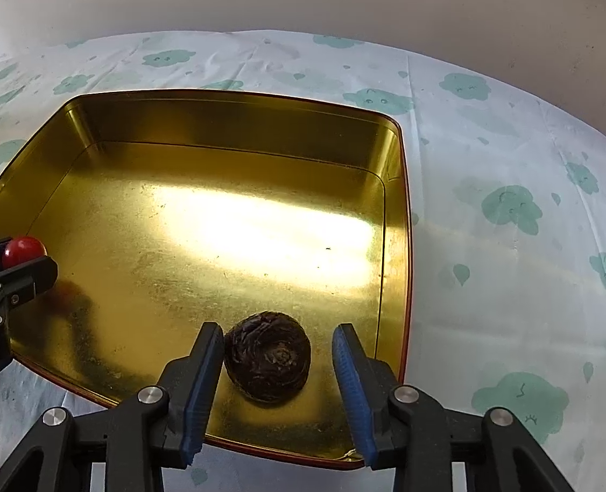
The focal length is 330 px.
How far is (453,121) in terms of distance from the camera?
27.0 cm

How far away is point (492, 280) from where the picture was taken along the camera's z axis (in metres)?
0.180

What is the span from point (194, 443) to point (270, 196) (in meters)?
0.159

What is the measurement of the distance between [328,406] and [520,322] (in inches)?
4.96

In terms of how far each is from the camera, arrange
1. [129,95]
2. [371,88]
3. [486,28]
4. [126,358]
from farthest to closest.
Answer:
1. [486,28]
2. [371,88]
3. [129,95]
4. [126,358]

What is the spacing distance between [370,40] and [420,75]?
0.190 m

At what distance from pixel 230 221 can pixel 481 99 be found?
30.2 centimetres

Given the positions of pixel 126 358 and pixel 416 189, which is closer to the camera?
pixel 126 358

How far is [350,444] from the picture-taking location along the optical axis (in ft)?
0.420

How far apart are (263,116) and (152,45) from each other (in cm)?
28.9

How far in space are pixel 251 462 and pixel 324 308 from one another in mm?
83

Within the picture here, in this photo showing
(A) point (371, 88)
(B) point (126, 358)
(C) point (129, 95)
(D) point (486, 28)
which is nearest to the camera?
(B) point (126, 358)

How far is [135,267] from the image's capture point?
0.171m

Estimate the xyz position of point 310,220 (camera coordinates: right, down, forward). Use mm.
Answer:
(4, -15, 195)

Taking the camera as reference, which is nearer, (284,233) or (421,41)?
(284,233)

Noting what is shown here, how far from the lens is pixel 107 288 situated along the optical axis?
0.531 feet

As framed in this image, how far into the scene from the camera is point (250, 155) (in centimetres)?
22.0

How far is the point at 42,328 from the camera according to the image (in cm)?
14.2

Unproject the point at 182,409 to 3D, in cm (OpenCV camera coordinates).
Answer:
(-2.8, 3.9, 6.8)

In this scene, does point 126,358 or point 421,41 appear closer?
point 126,358

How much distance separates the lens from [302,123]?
19.0cm

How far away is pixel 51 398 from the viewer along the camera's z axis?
0.402ft

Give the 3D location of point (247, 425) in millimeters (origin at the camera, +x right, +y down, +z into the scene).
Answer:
(-24, 80, 131)
